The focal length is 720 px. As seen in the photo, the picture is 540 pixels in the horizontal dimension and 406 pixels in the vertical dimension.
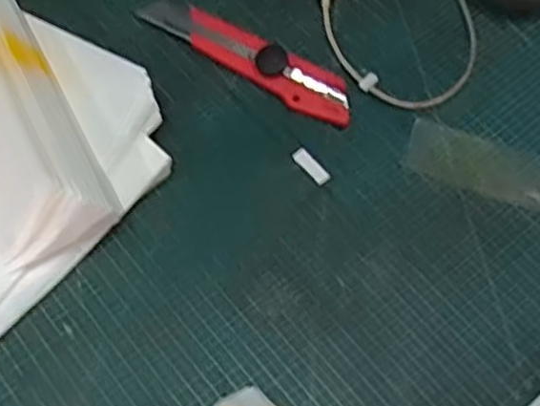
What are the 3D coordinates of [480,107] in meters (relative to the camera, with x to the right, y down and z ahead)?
(0.145, -0.066, 0.500)

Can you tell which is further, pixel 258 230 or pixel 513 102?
pixel 513 102

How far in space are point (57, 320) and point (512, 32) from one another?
374mm

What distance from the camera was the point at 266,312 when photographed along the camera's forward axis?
1.388 ft

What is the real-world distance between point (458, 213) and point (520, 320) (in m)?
0.076

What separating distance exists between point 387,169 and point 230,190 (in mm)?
104

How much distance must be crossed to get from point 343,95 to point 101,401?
253 millimetres

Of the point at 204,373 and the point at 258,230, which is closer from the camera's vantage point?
the point at 204,373

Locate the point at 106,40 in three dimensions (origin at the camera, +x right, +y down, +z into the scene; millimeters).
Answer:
(-117, -116, 513)

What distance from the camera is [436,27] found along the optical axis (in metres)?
0.528

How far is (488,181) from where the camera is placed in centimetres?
47.2

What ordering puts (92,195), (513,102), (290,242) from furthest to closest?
(513,102)
(290,242)
(92,195)

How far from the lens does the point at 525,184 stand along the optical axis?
0.468 metres

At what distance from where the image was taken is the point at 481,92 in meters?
0.507

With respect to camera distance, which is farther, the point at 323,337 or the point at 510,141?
the point at 510,141

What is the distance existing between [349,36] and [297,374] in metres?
0.251

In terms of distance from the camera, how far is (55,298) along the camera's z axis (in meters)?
0.425

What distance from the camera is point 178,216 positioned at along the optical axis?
453 millimetres

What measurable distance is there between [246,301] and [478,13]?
0.281m

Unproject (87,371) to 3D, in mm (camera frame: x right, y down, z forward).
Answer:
(-105, 96, 406)

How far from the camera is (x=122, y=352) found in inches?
16.20

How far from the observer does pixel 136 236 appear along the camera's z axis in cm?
44.6

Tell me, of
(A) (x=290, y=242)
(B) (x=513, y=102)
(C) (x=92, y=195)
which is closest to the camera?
(C) (x=92, y=195)
